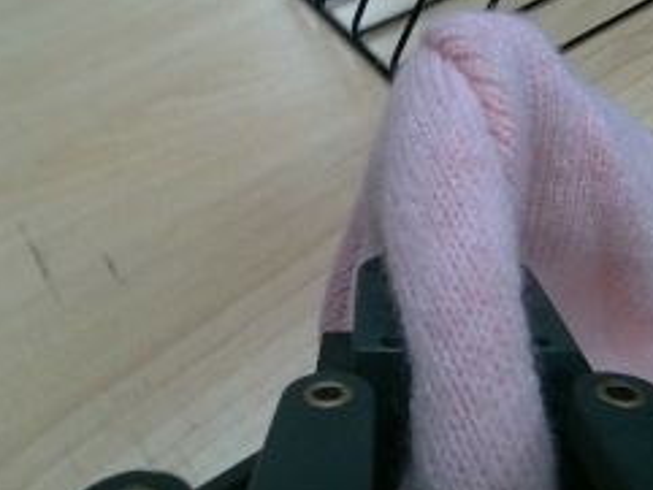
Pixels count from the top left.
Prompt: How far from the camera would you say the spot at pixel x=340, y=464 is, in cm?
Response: Around 6.0 centimetres

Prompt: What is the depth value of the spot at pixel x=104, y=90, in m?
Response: Around 0.274 metres

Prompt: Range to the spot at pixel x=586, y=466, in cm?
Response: Around 6.4 centimetres

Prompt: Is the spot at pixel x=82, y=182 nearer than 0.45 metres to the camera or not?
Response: Yes

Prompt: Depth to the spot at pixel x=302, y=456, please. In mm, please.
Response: Around 62 millimetres

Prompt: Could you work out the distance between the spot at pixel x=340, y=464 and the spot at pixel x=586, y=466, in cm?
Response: Around 2.9 centimetres

